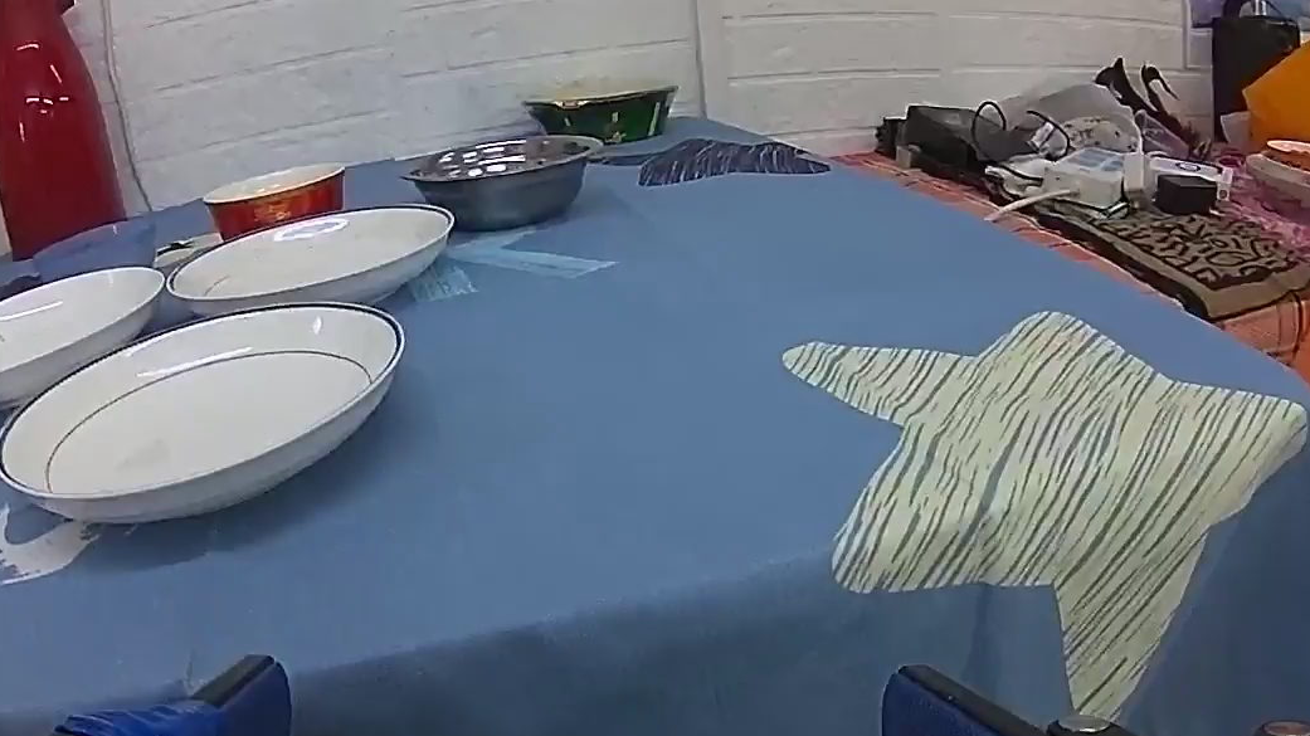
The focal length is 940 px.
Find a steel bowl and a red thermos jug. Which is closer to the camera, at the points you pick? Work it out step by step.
Steel bowl: pixel (502, 183), depth ≈ 59.9 cm
Red thermos jug: pixel (40, 108), depth ≈ 80.8 cm
Comparison: 59.9 < 80.8
Closer to the camera: steel bowl
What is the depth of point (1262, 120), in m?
1.000
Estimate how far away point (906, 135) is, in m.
1.088
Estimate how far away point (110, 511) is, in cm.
29.3
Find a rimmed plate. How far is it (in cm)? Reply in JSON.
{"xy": [285, 256], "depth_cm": 59.2}
